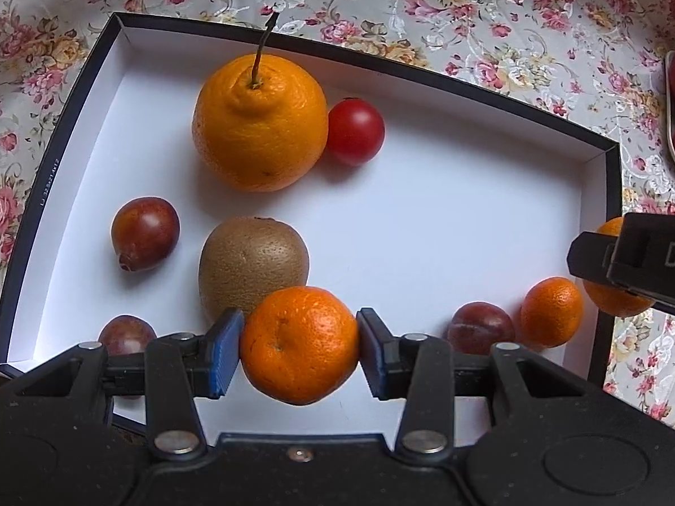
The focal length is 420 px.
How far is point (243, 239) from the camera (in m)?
0.184
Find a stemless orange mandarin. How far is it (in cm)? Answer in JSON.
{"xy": [299, 344], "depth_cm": 12.6}
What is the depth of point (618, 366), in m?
0.217
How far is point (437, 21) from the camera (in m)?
0.274
